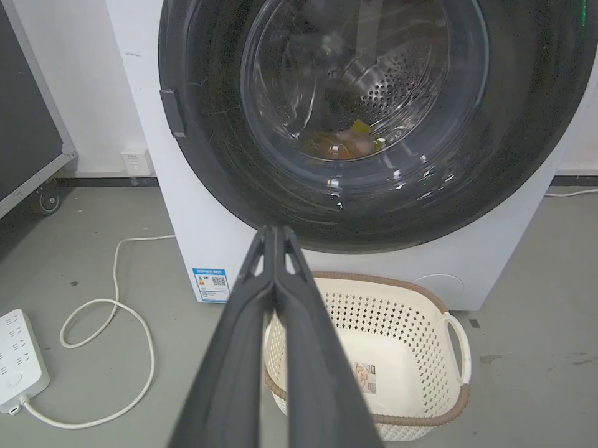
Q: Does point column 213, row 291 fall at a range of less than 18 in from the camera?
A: no
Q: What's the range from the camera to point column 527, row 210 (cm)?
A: Its depth is about 49.6 cm.
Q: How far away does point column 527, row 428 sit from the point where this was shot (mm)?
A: Approximately 517 mm.
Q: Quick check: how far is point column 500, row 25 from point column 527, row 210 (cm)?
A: Roughly 29.8 cm.
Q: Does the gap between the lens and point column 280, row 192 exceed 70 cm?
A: no
